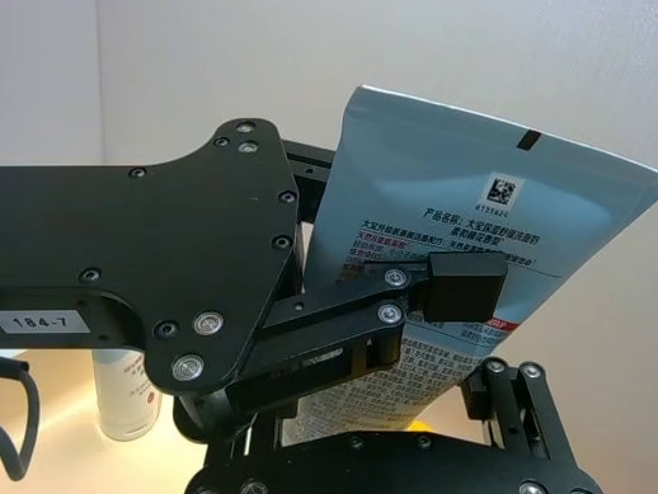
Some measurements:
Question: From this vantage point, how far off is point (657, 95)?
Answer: The camera is 27.9 cm from point (657, 95).

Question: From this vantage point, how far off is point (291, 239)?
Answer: The camera is 11.9 cm from point (291, 239).

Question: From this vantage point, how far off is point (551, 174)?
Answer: The camera is 10.2 cm from point (551, 174).

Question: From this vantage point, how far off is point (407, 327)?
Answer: The camera is 13.9 cm from point (407, 327).

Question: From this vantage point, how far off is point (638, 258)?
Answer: The camera is 31.8 cm from point (638, 258).

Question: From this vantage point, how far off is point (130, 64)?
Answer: The camera is 64.5 cm from point (130, 64).

